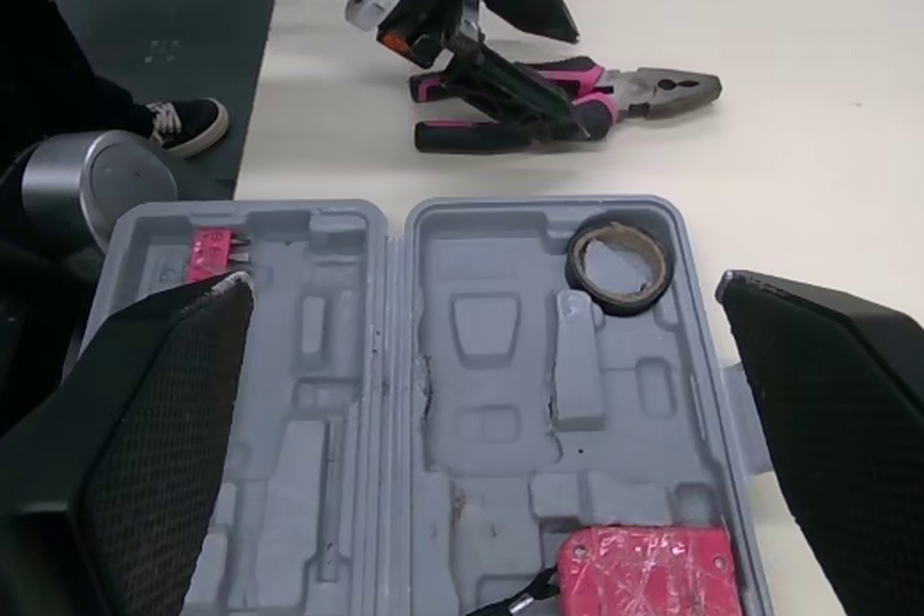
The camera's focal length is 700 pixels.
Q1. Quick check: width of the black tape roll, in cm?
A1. 4.3

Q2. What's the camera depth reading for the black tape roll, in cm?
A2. 30.3

